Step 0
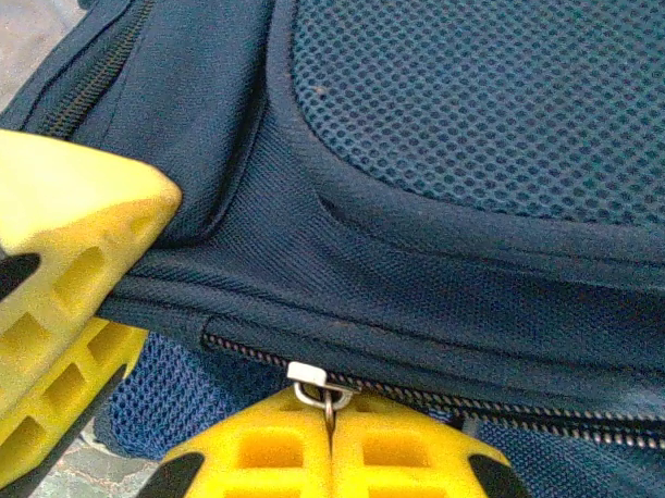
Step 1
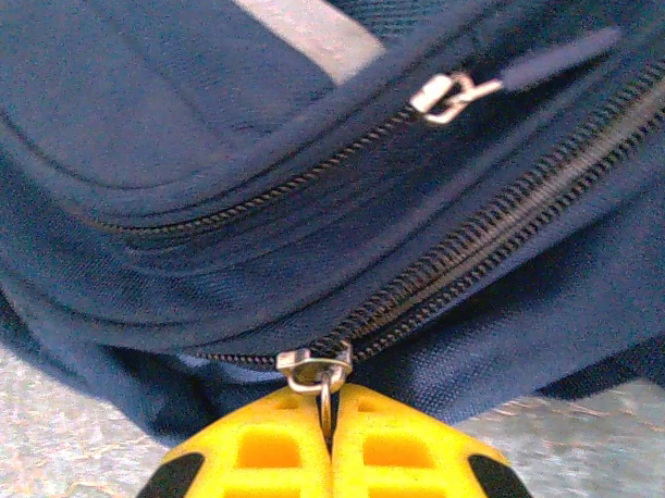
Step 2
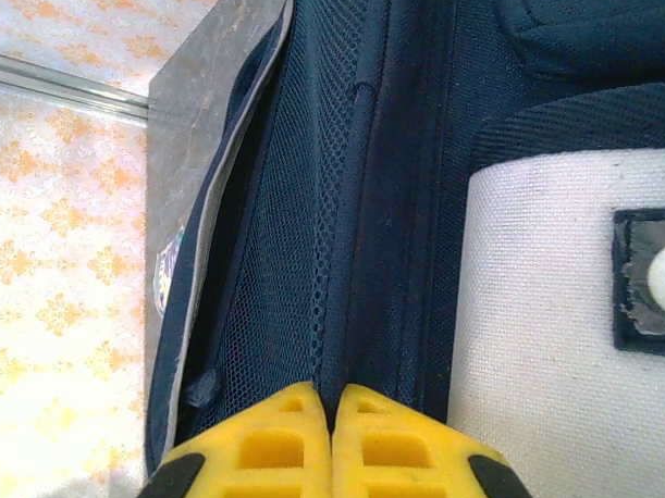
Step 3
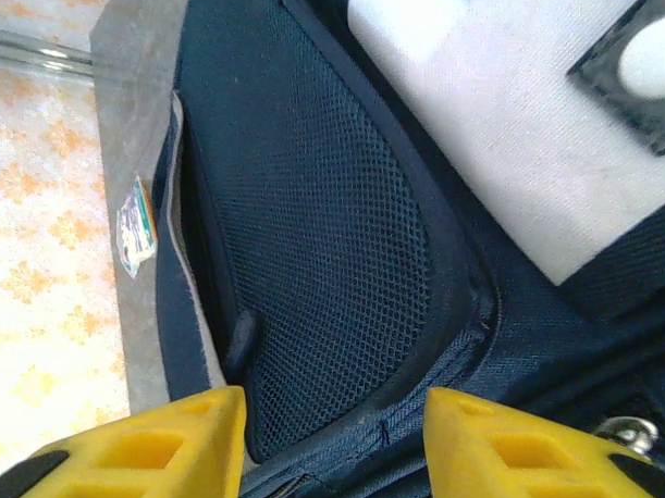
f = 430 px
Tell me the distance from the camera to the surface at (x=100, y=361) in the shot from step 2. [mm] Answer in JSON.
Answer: {"estimate_mm": 625}
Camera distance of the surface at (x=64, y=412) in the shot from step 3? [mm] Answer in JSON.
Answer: {"estimate_mm": 598}
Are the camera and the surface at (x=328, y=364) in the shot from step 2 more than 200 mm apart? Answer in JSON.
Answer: {"estimate": false}
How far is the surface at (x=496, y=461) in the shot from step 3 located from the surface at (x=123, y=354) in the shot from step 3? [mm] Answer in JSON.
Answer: {"estimate_mm": 631}
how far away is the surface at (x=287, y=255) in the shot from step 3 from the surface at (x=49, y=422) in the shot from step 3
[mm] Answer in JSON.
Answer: {"estimate_mm": 619}
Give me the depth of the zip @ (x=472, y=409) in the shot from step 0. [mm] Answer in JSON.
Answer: {"estimate_mm": 77}
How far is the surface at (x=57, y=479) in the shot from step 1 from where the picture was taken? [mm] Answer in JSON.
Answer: {"estimate_mm": 242}
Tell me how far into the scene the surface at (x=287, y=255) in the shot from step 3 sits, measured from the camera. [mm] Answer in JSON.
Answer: {"estimate_mm": 152}
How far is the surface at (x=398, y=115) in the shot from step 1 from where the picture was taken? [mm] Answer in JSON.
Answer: {"estimate_mm": 85}
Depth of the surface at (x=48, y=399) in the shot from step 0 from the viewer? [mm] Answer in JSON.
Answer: {"estimate_mm": 81}
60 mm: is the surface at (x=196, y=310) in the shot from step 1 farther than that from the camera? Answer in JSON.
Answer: {"estimate": true}
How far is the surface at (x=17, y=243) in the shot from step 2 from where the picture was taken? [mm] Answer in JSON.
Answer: {"estimate_mm": 576}
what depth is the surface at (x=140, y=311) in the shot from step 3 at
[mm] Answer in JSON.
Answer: {"estimate_mm": 533}
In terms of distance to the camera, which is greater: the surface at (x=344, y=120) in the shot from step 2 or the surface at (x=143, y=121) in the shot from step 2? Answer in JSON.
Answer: {"estimate": "surface at (x=143, y=121) in the shot from step 2"}
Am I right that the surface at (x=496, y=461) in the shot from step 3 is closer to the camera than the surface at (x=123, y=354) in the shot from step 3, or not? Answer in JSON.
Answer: {"estimate": true}
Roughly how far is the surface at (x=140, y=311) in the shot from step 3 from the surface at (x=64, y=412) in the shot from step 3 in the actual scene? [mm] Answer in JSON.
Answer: {"estimate_mm": 216}
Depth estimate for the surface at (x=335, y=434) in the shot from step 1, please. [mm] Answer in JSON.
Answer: {"estimate_mm": 70}
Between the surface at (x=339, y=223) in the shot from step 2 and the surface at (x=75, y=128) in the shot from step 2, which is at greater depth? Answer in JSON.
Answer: {"estimate": "surface at (x=75, y=128) in the shot from step 2"}
